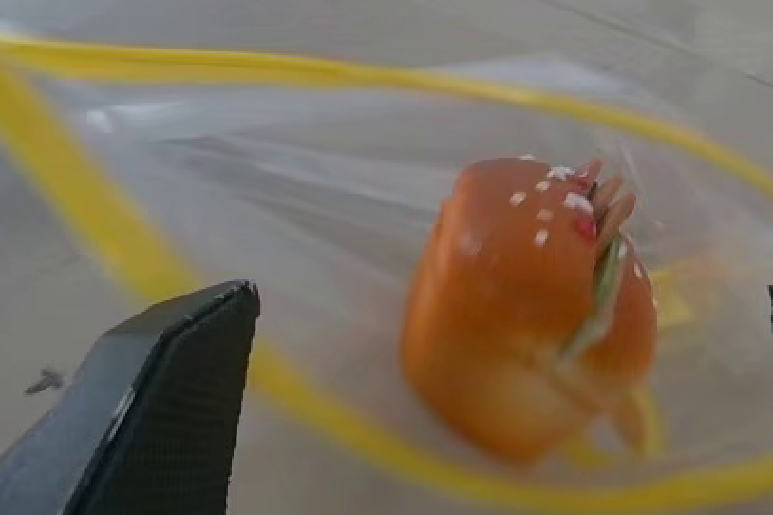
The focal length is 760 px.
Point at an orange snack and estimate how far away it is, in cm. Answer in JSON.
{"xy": [530, 310], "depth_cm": 13.4}
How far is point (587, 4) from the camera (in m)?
0.274
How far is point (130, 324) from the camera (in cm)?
8.1
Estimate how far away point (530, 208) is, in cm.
14.0
